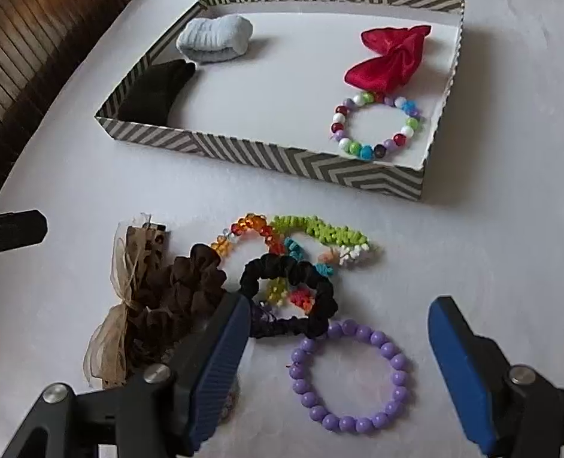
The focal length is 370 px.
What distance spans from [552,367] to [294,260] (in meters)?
0.17

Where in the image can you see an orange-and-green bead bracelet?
[305, 236]

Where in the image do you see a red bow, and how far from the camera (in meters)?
[388,59], 0.279 meters

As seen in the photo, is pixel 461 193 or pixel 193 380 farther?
pixel 461 193

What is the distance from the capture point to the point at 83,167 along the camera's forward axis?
362mm

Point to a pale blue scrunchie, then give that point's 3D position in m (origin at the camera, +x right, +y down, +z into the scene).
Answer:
(215, 38), at (-0.076, -0.197, 0.346)

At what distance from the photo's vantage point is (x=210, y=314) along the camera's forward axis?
21.9cm

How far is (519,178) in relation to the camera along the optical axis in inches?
8.50

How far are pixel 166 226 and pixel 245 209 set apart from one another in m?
0.07

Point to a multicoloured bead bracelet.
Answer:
[376,125]

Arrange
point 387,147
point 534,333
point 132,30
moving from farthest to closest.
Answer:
point 132,30, point 387,147, point 534,333

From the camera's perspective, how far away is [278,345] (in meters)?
0.22

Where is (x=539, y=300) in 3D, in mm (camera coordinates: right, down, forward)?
(152, 46, 178)

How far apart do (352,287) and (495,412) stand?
0.514ft

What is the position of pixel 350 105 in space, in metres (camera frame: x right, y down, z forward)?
(0.054, -0.100, 0.280)

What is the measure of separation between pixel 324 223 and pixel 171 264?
118mm

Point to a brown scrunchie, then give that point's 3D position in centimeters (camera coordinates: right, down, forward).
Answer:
[179, 296], at (-6.6, 4.3, 22.6)

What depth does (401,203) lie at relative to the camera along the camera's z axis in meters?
0.23

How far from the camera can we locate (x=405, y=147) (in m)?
0.25

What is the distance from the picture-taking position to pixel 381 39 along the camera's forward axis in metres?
0.30

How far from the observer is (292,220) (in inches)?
9.57

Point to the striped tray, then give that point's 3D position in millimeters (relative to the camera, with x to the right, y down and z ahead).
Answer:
(257, 158), at (-19, -52, 268)

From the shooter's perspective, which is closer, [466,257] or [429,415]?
[429,415]
